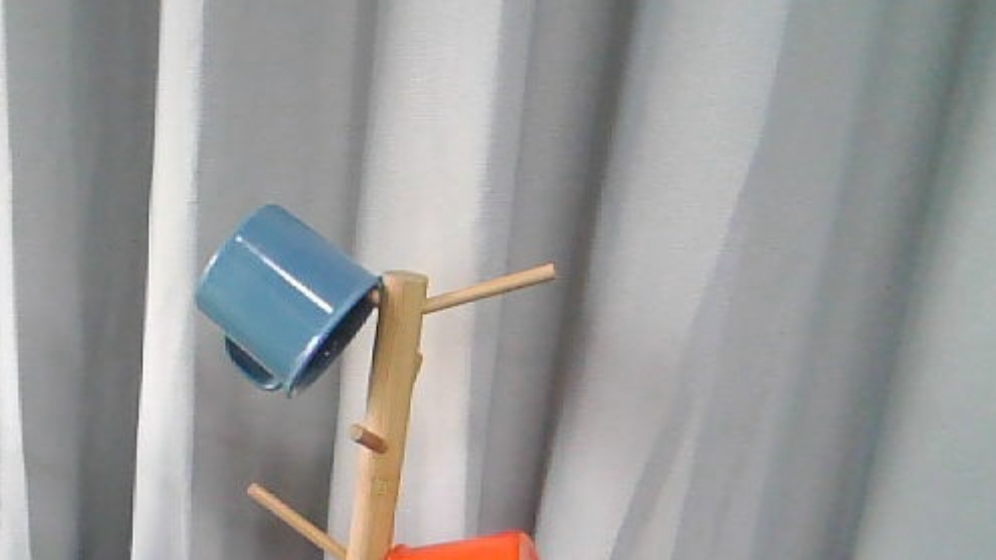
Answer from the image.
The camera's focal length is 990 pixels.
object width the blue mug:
0.074 meters
